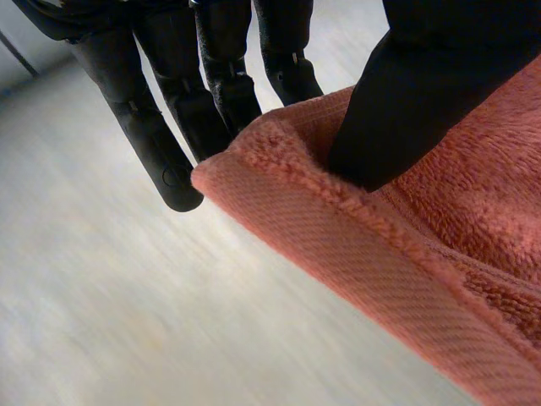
Query: Judge whether the surface at (62, 320) lies more than 50 inches away from the camera. True or false?
Result: False
Query: Estimate depth: the surface at (279, 258). Roughly is fine.
Result: About 23 inches
Query: The surface at (73, 164) from the surface at (336, 35), distance? Roughly is fine.
Result: About 32 inches
Query: Tell me how far it is between the surface at (279, 258) and the surface at (124, 288). Roughly is fine.
Result: About 12 inches
Query: Tell which is farther away: the surface at (336, 35) or the surface at (124, 288).
Result: The surface at (336, 35)
Query: What is the distance between the camera and the surface at (53, 369)? Roughly is fine.
Result: About 22 inches
Query: What's the distance from my viewpoint to the surface at (210, 292)? Roughly is fine.
Result: About 23 inches
Query: Judging from the image, how far is the surface at (210, 292) from the surface at (53, 369)? Roughly is fine.
Result: About 11 inches
